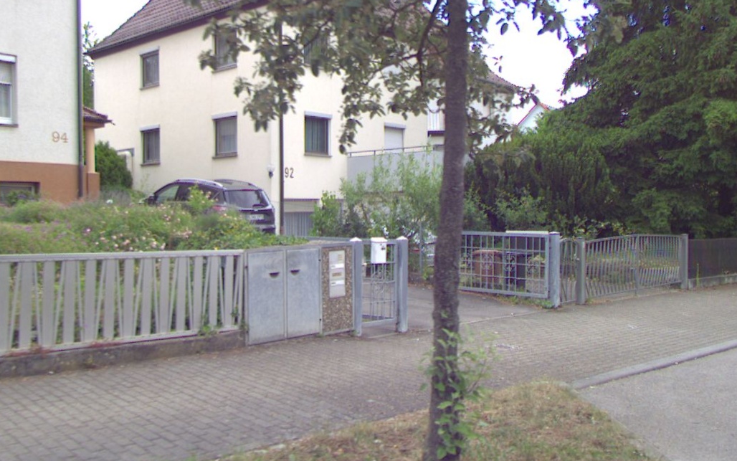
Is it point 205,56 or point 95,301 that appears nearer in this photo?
point 205,56

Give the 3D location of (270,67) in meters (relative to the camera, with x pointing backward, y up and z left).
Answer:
(-3.92, 0.87, 0.55)

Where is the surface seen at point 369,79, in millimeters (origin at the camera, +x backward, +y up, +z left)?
(-5708, 1164, 4)

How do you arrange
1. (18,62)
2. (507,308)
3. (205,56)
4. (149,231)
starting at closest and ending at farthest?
(205,56), (149,231), (507,308), (18,62)

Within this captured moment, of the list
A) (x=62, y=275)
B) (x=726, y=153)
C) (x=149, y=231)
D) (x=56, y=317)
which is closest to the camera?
(x=56, y=317)

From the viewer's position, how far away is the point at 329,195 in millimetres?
16174

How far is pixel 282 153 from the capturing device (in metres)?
21.5

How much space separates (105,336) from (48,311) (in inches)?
23.8

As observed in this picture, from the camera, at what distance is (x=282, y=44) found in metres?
3.82

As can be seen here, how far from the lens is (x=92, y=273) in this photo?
642cm

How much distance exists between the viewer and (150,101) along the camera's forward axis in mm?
25174

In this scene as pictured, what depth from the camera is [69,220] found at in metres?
8.70

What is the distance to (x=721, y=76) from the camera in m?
20.0

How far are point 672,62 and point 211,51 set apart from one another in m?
21.2

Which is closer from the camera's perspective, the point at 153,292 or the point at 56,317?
the point at 56,317

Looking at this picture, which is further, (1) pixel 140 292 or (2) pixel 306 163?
(2) pixel 306 163

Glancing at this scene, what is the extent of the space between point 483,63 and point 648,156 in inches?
674

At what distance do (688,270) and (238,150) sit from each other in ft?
42.2

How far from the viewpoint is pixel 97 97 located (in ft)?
90.5

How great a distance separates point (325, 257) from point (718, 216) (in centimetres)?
1674

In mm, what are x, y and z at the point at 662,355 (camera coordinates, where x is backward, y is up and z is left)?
(-8857, -1421, -3438)

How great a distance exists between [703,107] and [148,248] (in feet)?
56.7

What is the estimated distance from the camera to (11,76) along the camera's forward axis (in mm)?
15191
